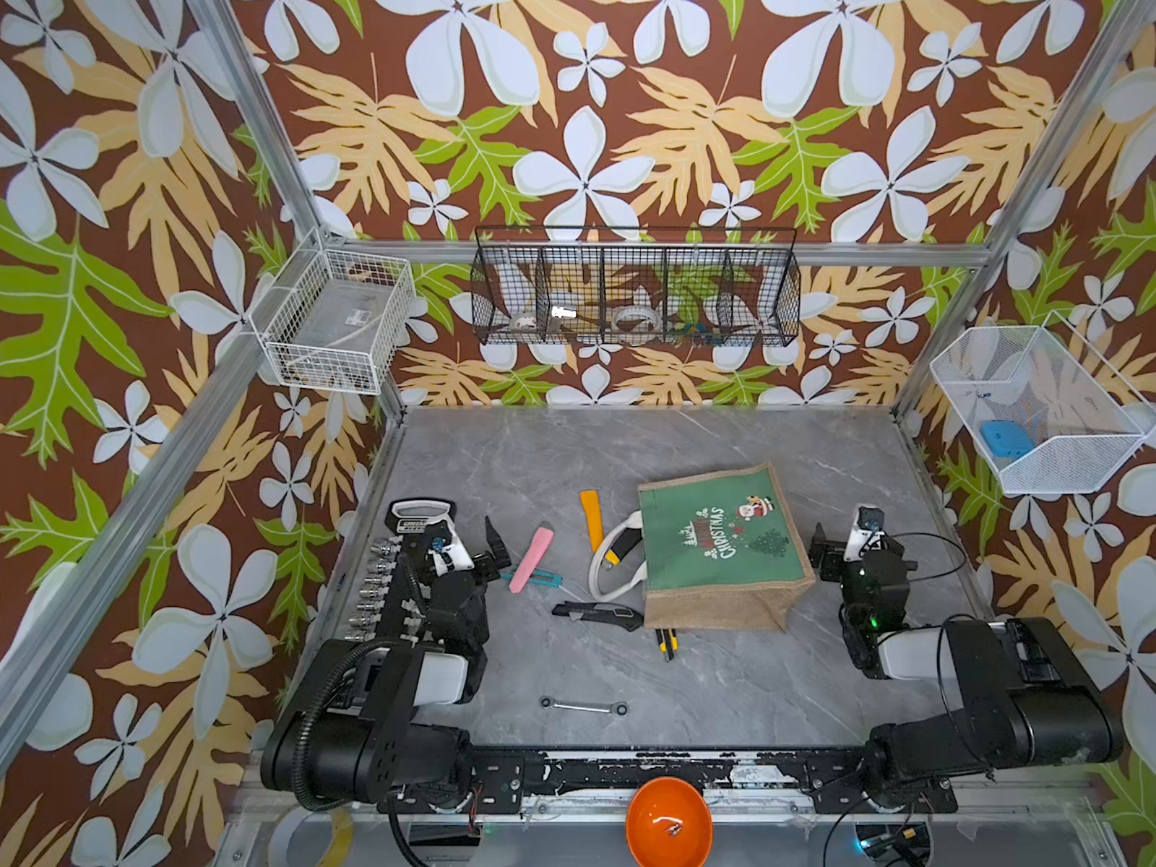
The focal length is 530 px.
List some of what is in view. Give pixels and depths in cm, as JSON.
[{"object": "blue object in basket", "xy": [1006, 438], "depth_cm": 81.5}, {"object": "white wire basket", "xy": [331, 321], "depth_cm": 86.5}, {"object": "orange bowl", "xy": [668, 824], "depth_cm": 71.6}, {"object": "small silver wrench", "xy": [621, 709], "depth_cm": 81.9}, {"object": "white mesh basket", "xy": [1048, 413], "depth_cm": 82.8}, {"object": "black wire basket", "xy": [568, 287], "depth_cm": 101.2}]
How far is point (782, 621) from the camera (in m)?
0.868
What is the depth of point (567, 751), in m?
0.793
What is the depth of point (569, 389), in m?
1.224
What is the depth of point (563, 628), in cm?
90.5
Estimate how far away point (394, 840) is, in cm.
69.0
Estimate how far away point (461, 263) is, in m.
0.953
